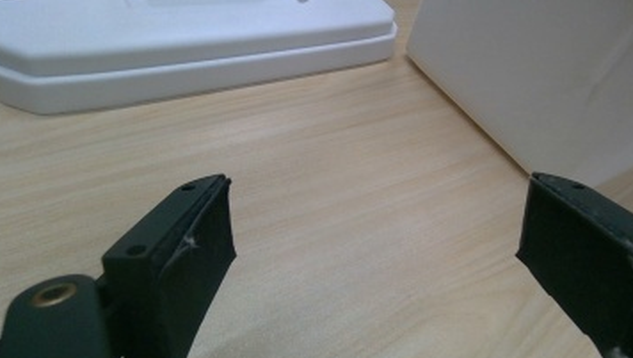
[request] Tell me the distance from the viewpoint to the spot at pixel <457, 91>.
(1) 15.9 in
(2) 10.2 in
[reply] 2
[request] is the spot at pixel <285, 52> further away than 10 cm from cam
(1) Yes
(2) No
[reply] 1
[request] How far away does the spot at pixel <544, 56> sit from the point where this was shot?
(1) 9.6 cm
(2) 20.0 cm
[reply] 2
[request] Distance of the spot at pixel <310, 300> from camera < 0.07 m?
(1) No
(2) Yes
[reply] 1
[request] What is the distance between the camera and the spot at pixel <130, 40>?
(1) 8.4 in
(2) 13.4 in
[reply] 1
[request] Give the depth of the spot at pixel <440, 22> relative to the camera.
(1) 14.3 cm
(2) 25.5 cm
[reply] 2
